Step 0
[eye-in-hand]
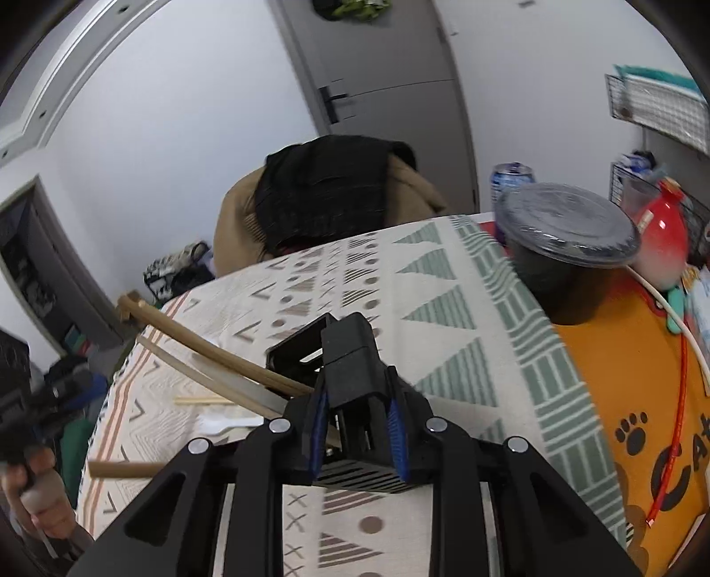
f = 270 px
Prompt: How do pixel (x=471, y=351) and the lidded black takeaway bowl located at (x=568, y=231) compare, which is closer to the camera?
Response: the lidded black takeaway bowl located at (x=568, y=231)

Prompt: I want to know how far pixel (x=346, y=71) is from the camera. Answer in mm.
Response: 1090 mm

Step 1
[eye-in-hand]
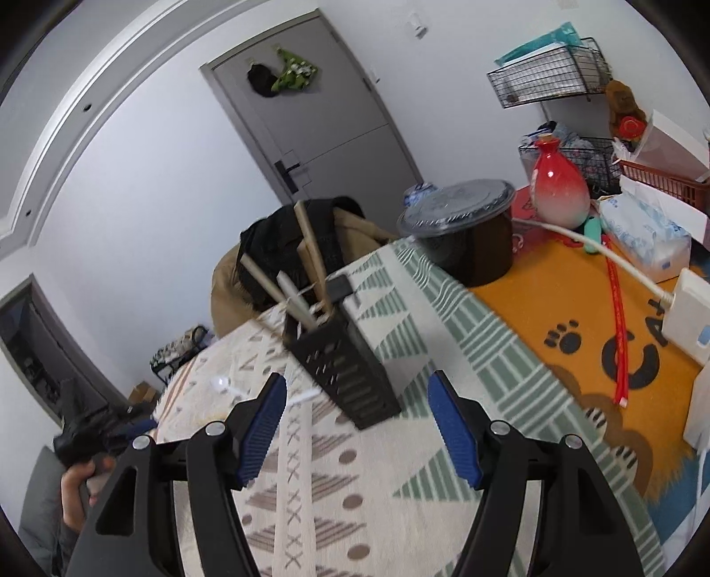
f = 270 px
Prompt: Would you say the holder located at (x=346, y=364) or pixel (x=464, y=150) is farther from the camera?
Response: pixel (x=464, y=150)

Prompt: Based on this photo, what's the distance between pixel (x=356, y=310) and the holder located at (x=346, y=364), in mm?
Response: 219 mm

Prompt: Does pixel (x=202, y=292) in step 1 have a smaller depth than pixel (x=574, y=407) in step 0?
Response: no

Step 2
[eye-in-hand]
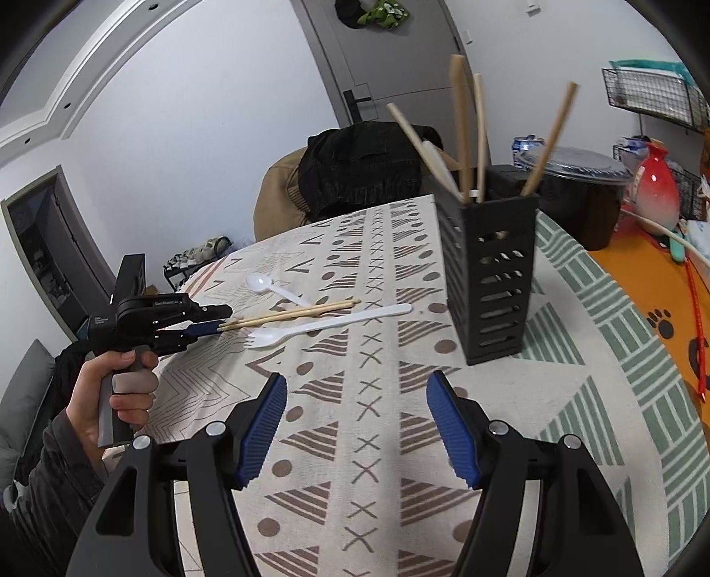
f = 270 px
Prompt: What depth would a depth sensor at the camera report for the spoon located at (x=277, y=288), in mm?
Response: 350 mm

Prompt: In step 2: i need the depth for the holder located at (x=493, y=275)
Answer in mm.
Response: 140 mm

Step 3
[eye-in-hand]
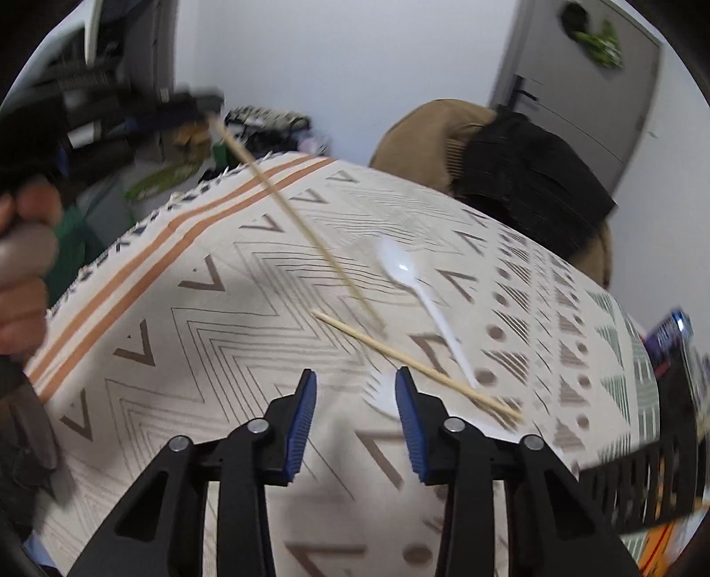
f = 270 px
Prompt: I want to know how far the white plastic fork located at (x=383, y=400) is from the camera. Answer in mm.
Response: 173 mm

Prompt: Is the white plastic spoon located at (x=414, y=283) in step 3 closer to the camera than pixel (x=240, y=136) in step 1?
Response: yes

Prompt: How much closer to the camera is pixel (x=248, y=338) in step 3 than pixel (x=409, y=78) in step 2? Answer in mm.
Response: 985 mm

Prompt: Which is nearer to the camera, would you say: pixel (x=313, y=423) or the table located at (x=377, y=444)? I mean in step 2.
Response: the table located at (x=377, y=444)

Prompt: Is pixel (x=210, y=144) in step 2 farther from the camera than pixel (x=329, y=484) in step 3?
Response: yes

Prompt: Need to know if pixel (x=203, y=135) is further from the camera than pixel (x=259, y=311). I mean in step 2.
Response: yes

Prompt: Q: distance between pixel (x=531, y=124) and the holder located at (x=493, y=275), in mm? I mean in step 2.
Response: 1256 mm

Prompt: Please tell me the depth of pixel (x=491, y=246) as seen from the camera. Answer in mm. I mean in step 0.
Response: 310 mm

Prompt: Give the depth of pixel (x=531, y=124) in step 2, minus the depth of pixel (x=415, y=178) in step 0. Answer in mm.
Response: 346 mm

